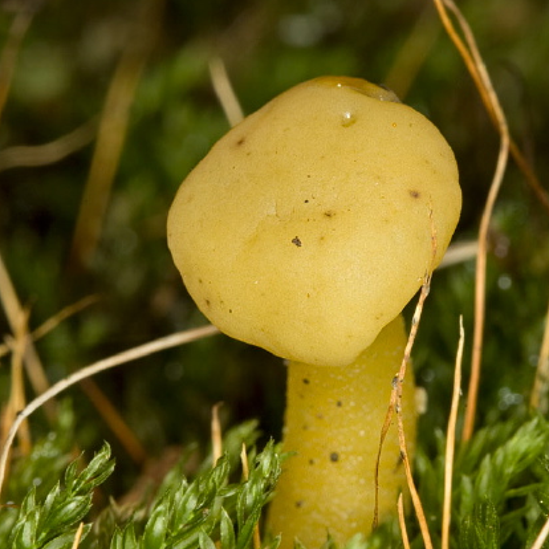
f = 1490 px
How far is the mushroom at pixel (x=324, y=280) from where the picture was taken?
about 7.9 centimetres

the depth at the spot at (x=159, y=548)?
about 8.4 centimetres

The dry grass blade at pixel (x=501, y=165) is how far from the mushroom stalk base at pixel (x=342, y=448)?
about 2.2 centimetres

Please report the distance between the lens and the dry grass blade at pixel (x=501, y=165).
about 9.8 centimetres

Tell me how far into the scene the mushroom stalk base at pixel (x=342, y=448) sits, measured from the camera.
about 9.0 centimetres

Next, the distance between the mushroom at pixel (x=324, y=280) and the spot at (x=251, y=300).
about 0.4 centimetres

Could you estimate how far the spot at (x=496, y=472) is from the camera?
about 9.1 centimetres

